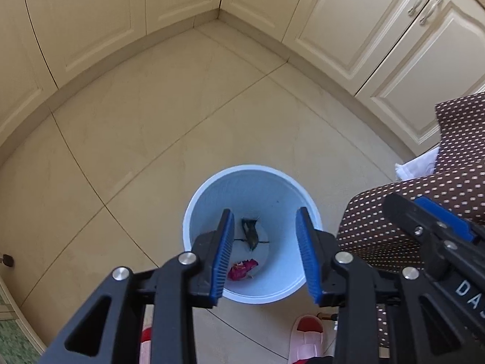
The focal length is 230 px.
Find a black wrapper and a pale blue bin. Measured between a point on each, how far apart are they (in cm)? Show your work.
Black wrapper: at (249, 230), depth ≈ 59.1 cm
Pale blue bin: at (261, 186), depth ≈ 46.9 cm
Offset in the image plane ≈ 14.0 cm
Depth offset = 59.1 − 46.9 = 12.2 cm
Straight-line distance = √(offset in the image plane² + depth offset²) = √(14.0² + 12.2²) = 18.6 cm
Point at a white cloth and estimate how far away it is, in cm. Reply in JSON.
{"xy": [417, 166], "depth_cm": 41.5}
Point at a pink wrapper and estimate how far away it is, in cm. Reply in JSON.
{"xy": [241, 270], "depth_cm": 52.6}
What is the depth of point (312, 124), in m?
0.87
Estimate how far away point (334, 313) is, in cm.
50.5
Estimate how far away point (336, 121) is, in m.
0.92
